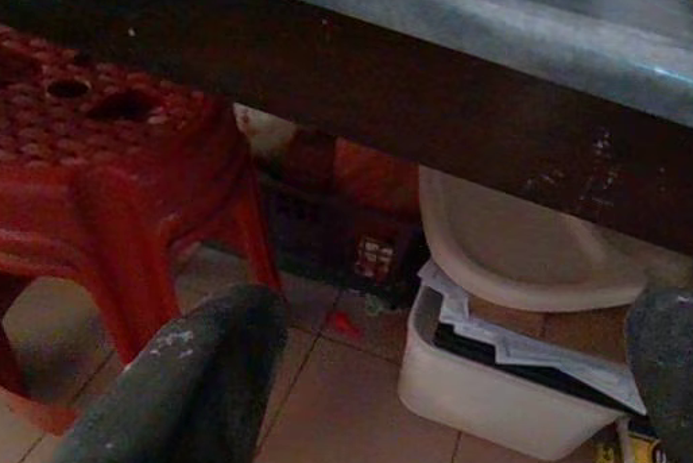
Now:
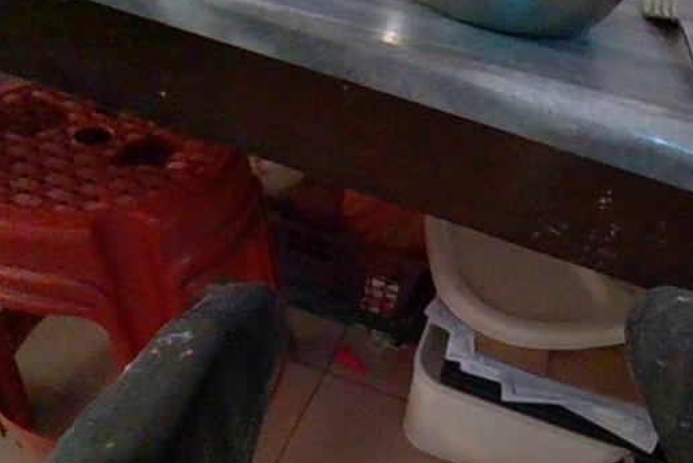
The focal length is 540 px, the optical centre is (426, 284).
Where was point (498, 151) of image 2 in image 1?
[488, 87]
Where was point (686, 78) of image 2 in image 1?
[692, 8]
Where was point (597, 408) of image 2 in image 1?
[592, 370]
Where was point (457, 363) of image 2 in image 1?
[451, 326]
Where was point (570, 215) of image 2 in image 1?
[565, 157]
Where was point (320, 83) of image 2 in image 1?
[295, 11]
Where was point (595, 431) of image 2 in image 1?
[589, 393]
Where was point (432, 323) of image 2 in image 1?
[425, 285]
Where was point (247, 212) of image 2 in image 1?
[233, 170]
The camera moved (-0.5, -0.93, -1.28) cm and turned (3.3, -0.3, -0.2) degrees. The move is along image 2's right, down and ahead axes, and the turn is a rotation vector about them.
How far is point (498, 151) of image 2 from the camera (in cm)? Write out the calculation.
In image 1: (488, 87)
Lens distortion: small
Corrected for the turn = (488, 87) rotated by (-3.3, 0.3, 0.2) degrees = (490, 122)
Shift in y = 122 - 151 = -29 px
Pixels from centre = 122 - 284 = -162 px
Depth = (focal length · move down - pixels from centre · move ahead) / shift = (540 · (-0.93) - (-162) · (-1.28)) / (-29) = (-502.2 - 207.36) / (-29) = -709.56 / (-29) = 24.5 cm
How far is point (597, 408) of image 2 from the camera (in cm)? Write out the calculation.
In image 1: (592, 370)
Lens distortion: small
Corrected for the turn = (592, 370) rotated by (-3.3, 0.3, 0.2) degrees = (597, 403)
Shift in y = 403 - 408 = -5 px, too small to triangulate
Estimated depth ≈ 67.7 cm
